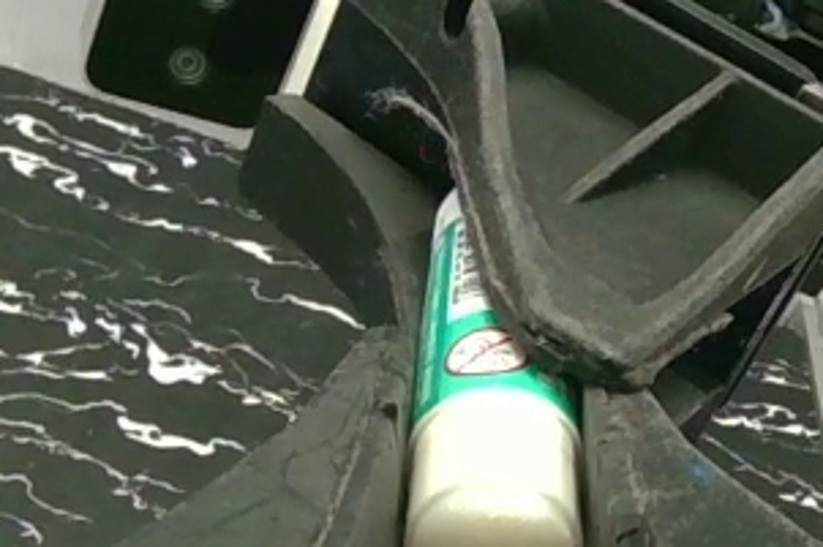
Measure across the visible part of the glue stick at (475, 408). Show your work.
True size ≈ 1.7 cm
Edges: (415, 408), (576, 408)
Apparent size = 576 − 415 = 161 px
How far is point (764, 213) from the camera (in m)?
0.160
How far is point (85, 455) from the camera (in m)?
0.597
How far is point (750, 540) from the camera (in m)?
0.084
